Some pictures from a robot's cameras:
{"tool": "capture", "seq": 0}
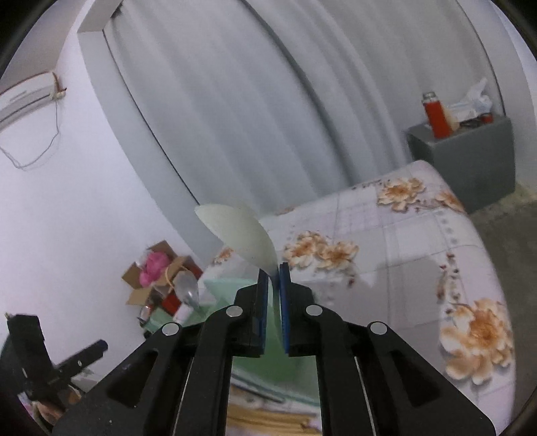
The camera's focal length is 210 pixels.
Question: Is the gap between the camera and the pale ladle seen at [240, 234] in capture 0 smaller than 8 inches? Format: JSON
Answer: {"value": true}

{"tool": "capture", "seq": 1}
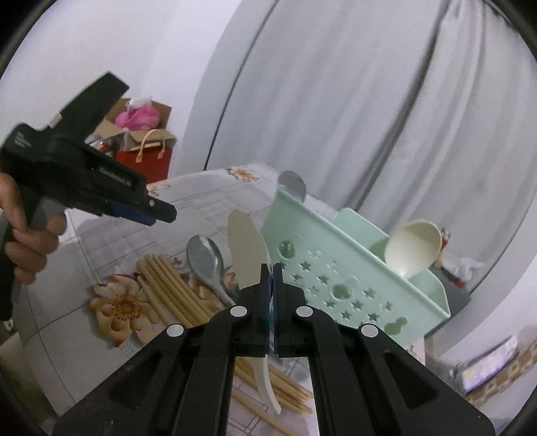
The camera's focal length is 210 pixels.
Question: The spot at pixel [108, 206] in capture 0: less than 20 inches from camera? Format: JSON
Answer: {"value": false}

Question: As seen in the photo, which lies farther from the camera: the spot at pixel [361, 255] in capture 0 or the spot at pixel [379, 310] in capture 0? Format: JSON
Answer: {"value": "spot at pixel [361, 255] in capture 0"}

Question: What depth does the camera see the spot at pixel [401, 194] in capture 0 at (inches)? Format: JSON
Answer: {"value_in": 14.5}

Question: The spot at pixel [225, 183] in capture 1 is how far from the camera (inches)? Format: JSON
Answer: {"value_in": 19.7}

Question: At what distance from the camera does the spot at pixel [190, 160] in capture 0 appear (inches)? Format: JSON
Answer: {"value_in": 46.6}

